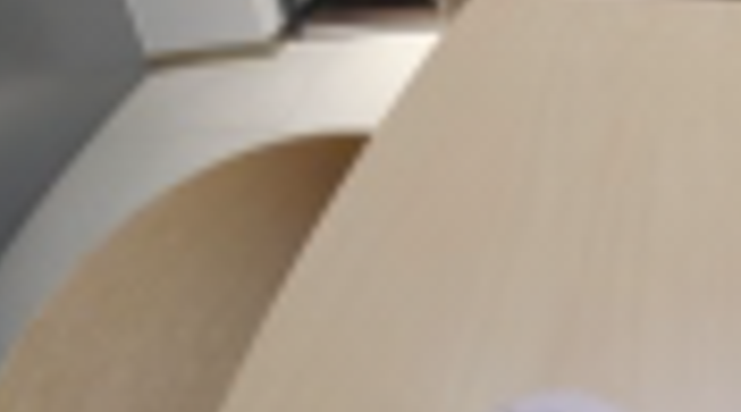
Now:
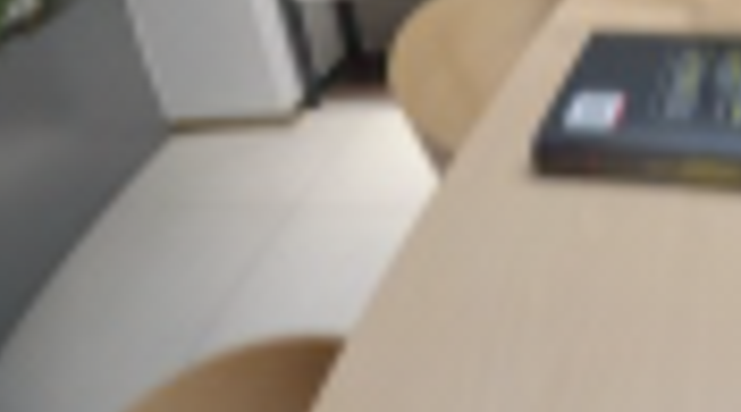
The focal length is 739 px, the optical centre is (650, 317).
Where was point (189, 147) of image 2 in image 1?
[169, 80]
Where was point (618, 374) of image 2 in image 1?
[674, 127]
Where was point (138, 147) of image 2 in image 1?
[117, 83]
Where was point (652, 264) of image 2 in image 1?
[695, 48]
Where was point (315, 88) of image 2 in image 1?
[297, 15]
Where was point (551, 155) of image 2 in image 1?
out of view
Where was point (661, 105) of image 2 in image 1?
out of view
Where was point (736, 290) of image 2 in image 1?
out of view
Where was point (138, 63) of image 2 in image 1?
out of view
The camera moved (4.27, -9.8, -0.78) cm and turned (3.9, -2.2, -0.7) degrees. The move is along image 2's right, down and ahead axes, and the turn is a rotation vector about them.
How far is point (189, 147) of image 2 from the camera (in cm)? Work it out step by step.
In image 1: (169, 80)
Lens distortion: too large to triangulate
Depth ≈ 213.6 cm
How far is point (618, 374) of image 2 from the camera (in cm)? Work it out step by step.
In image 1: (674, 127)
Lens distortion: small
Without the rotation = (674, 127) rotated by (-3.9, 2.2, 0.7) degrees = (704, 180)
Shift in y = 180 - 374 = -194 px
Pixels from centre = 180 - 317 = -137 px
Depth = (focal length * move down - pixels from centre * move ahead) / shift = (739 * (-9.8) - (-137) * (-0.78)) / (-194) = (-7242.2 - 106.86) / (-194) = -7349.06 / (-194) = 37.9 cm
